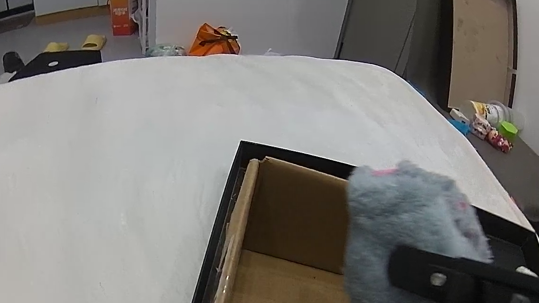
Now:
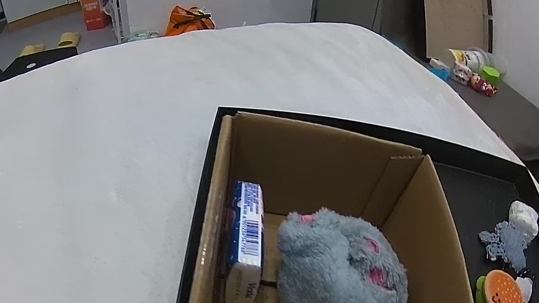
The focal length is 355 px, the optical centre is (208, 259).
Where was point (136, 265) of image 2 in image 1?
[141, 297]
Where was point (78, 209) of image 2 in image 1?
[87, 230]
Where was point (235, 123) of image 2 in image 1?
[261, 169]
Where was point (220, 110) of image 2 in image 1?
[243, 145]
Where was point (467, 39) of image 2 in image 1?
[489, 91]
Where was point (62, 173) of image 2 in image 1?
[74, 188]
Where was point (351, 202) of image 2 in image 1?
hidden
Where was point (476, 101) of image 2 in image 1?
[492, 157]
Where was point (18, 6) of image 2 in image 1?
[46, 1]
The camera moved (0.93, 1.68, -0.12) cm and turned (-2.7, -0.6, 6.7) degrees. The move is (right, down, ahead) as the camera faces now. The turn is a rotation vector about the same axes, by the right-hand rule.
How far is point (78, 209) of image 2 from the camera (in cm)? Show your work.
In image 1: (87, 230)
Lens distortion: too large to triangulate
Estimated depth ≈ 29.4 cm
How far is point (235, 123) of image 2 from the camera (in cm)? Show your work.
In image 1: (261, 169)
Lens distortion: too large to triangulate
Estimated depth ≈ 20.8 cm
